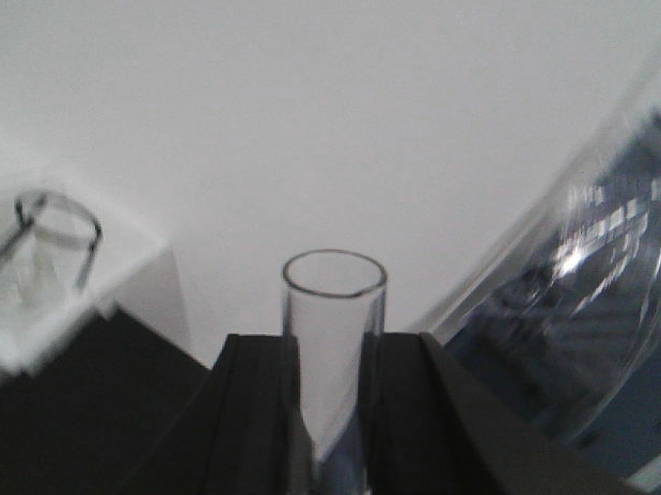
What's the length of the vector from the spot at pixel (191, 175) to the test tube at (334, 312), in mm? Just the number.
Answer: 539
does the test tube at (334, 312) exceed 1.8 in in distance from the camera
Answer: Yes.
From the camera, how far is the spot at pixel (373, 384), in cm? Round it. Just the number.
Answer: 10
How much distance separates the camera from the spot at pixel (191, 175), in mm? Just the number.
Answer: 615
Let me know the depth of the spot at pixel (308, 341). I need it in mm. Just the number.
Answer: 109
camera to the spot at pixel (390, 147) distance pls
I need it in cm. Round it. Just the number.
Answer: 59
